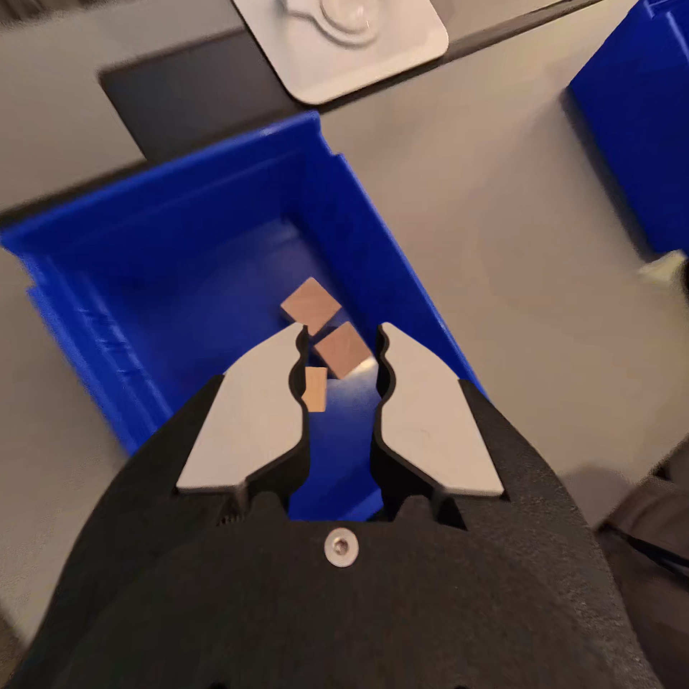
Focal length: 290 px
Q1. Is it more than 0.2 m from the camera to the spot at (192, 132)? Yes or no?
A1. Yes

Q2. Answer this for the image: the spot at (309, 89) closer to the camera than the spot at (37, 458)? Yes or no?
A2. No

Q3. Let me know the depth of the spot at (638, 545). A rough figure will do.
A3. About 0.34 m

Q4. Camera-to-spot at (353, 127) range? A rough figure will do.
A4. About 0.33 m

